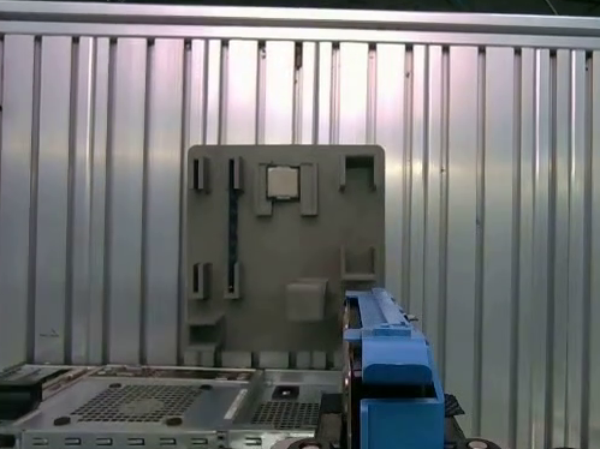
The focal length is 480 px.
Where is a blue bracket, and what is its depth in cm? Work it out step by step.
Pixel: (401, 424)
Opposite edges: (361, 402), (443, 394)
Size in pixels = √((443 - 361)² + (402 - 394)²) = 82 px
Physical size ≈ 2.1 cm
Distance = focal length · physical size / size in pixels = 480 · 2.1 / 82 = 12.3 cm
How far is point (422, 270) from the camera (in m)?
0.514
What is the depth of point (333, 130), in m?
0.515
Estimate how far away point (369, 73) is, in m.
0.520
